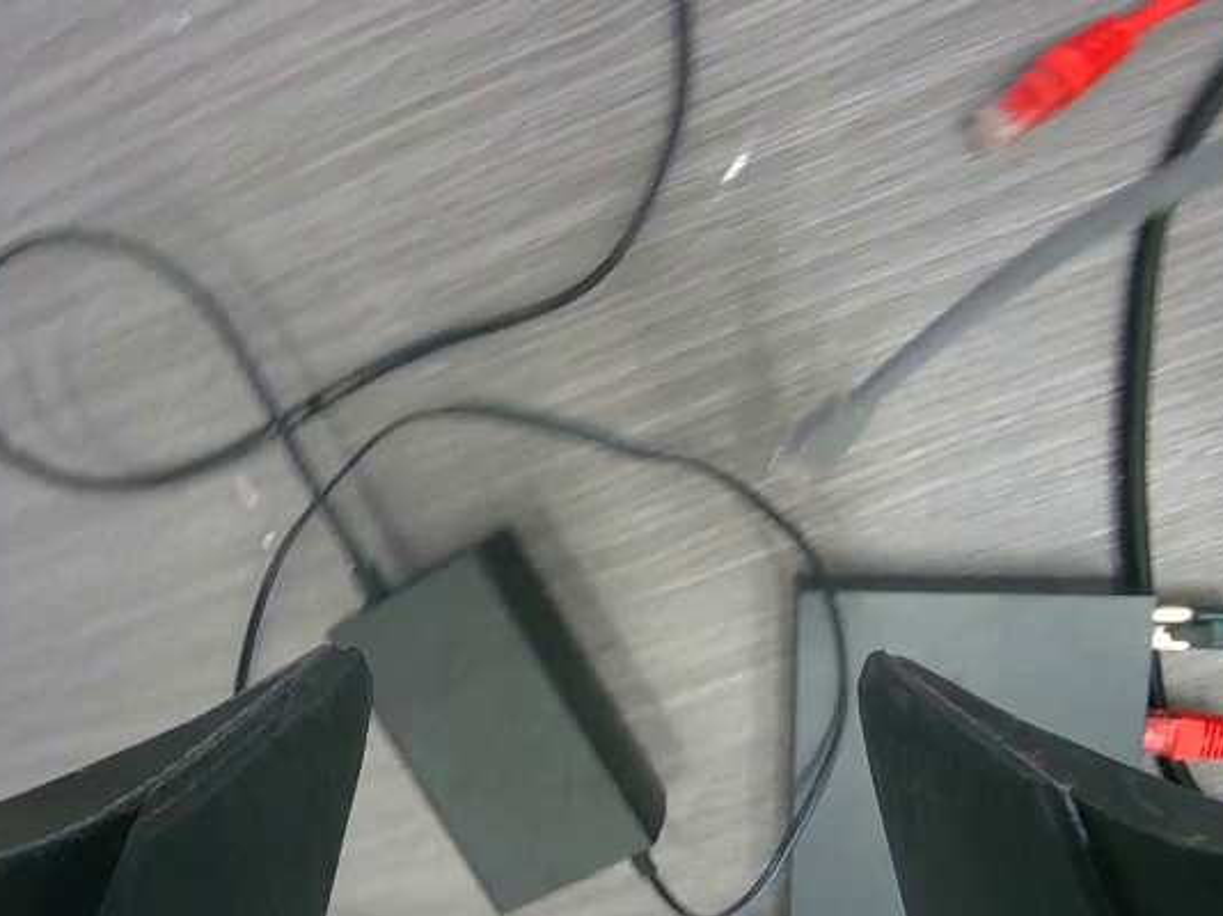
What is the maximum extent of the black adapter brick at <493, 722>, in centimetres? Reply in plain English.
Lengthwise, the black adapter brick at <493, 722> comes in at around 10.4 cm.
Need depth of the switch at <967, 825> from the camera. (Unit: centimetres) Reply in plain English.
Looking through the camera, the switch at <967, 825> is about 10.2 cm away.
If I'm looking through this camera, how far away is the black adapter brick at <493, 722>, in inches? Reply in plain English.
The distance from the camera to the black adapter brick at <493, 722> is 10.4 in.
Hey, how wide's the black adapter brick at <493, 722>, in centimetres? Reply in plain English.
Width-wise, the black adapter brick at <493, 722> comes in at 6.4 cm.
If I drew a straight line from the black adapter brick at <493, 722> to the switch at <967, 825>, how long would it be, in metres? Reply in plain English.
Straight-line distance, the black adapter brick at <493, 722> to the switch at <967, 825>: 0.183 m.
